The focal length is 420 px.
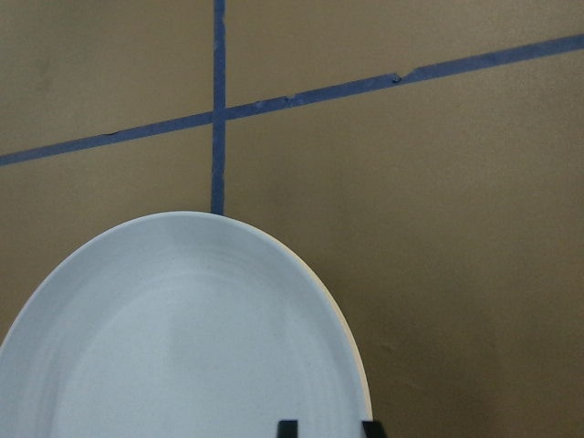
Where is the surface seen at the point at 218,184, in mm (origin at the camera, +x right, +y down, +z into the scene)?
(-51, -23, 294)

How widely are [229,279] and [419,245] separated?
11.4cm

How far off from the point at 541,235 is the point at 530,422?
0.312 ft

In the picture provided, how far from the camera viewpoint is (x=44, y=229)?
331 mm

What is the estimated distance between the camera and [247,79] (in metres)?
0.309

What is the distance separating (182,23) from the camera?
1.128ft

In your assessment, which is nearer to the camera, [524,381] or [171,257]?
[524,381]

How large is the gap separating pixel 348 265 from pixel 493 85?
0.460 feet

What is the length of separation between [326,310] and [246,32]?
0.728ft

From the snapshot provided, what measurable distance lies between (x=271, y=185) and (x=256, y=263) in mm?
61

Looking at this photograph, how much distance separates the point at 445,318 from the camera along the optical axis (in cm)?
23.0

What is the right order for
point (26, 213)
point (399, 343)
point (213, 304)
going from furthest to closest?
point (26, 213) > point (213, 304) > point (399, 343)

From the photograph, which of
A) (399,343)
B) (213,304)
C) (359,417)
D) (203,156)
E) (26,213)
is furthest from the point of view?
(26,213)

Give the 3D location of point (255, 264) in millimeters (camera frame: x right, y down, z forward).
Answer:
(-21, 27, 244)

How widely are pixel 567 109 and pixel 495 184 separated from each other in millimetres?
59

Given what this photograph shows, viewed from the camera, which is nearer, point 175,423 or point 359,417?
point 359,417

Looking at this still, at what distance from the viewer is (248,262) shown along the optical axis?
9.70 inches

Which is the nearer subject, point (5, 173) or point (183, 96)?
point (183, 96)

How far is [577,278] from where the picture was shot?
21.7 cm

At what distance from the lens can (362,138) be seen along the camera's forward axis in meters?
0.271

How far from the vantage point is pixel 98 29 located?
0.373m

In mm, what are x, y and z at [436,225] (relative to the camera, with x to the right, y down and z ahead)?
(83, 5, 243)

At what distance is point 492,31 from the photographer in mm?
262
